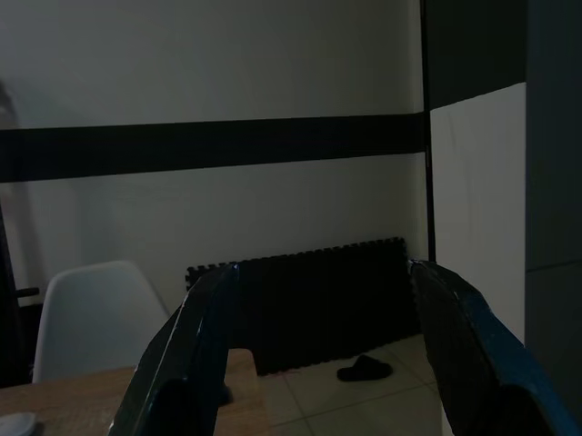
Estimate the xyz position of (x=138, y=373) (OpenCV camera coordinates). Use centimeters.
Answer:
(-2.9, 3.0, 6.9)

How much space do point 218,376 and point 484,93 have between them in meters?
0.482

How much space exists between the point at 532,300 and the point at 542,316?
2.1 centimetres

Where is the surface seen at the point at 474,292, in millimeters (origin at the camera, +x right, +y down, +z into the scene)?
(42, 18, 84)

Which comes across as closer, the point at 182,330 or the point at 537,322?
the point at 182,330

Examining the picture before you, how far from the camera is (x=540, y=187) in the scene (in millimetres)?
404

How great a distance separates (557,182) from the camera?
0.399 m

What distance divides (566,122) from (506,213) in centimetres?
11.7

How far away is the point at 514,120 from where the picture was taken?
41.2 cm

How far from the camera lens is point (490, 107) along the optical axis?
0.439 meters

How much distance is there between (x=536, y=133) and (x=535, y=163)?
3.3 centimetres

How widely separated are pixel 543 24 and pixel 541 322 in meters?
0.329

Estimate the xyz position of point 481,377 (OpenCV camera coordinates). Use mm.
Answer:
(35, 30, 68)

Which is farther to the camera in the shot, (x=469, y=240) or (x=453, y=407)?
(x=469, y=240)

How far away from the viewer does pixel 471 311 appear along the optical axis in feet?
0.253

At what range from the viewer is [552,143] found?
1.289ft

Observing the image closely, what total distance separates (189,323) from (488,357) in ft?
0.194

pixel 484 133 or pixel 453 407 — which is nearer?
pixel 453 407

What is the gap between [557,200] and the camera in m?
0.402

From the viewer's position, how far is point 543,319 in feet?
1.384

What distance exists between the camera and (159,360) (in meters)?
0.070
